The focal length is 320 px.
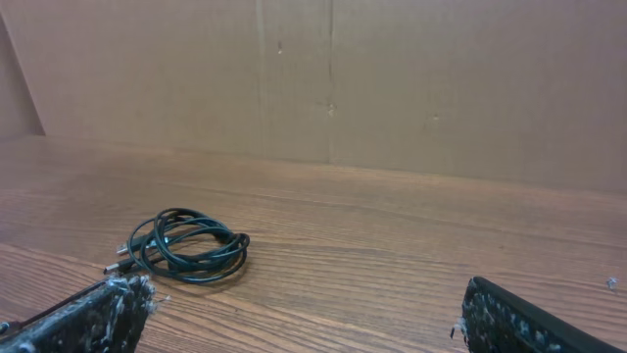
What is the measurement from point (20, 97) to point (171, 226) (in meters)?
0.79

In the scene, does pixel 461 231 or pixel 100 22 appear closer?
pixel 461 231

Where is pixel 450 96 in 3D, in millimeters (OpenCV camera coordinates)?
(237, -133, 540)

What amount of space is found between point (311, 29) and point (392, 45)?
0.479ft

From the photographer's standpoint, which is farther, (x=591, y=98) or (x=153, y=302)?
(x=591, y=98)

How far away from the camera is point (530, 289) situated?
0.33 m

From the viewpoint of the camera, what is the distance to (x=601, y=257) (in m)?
0.38

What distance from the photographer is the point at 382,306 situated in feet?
1.05

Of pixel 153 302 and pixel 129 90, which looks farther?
pixel 129 90

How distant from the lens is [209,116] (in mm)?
696

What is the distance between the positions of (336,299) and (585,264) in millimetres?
295

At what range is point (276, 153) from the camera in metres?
0.68

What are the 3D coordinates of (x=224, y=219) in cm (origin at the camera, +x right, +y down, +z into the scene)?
(-12.8, 6.6, 47.5)

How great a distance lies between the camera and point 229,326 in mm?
302

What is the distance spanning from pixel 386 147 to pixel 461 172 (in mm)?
143

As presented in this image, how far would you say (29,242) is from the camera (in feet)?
1.41

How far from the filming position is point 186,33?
637 millimetres

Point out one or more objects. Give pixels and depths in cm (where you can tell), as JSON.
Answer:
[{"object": "cardboard wall", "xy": [392, 89], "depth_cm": 56.4}, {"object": "cables", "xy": [191, 246]}]
